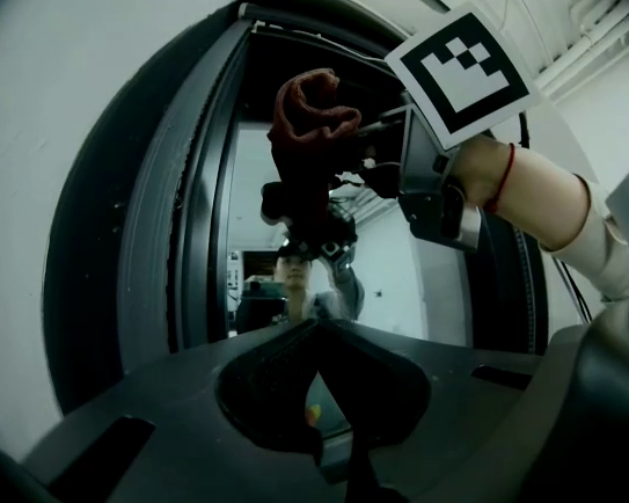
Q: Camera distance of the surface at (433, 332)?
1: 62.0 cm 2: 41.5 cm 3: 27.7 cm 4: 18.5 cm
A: 1
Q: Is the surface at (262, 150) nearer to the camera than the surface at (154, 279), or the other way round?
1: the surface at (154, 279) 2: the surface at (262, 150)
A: 1
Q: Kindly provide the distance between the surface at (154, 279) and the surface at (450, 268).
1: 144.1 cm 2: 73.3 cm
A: 2
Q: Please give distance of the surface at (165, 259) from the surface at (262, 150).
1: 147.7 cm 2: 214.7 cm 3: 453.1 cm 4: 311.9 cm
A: 2
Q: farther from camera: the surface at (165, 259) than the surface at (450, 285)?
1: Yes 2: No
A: 2
